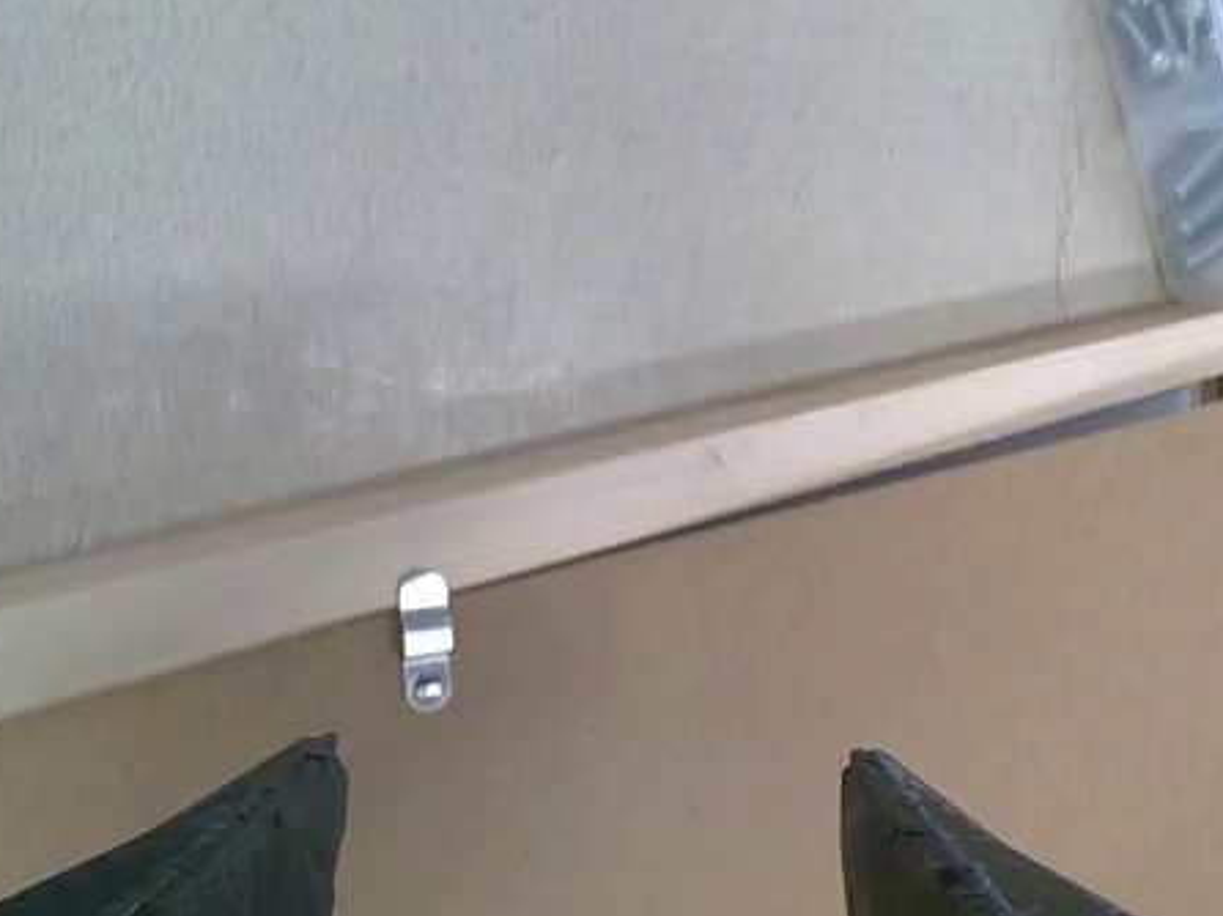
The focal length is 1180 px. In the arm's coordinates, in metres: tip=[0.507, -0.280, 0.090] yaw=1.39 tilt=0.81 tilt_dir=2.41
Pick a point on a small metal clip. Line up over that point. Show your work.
Small metal clip: at (423, 643)
Where the gripper would land: (457, 677)
Offset right in the image ≈ -0.006 m
Offset up in the image ≈ 0.007 m
Image right, in the arm's axes = (cos(yaw), sin(yaw)) = (cos(1.39), sin(1.39)) = (0.180, 0.984)
Image up, in the arm's axes = (-sin(yaw), cos(yaw)) = (-0.984, 0.180)
Move = offset right * image right + offset up * image up = -0.006 * (0.180, 0.984) + 0.007 * (-0.984, 0.180) = (-0.008, -0.005) m
New position = tip + move = (0.507, -0.280) + (-0.008, -0.005) = (0.499, -0.285) m
Distance to move = sqrt((-0.008)^2 + (-0.005)^2) = 0.009 m
Lined up already (within 0.02 m)? 0.009 < 0.02, so yes
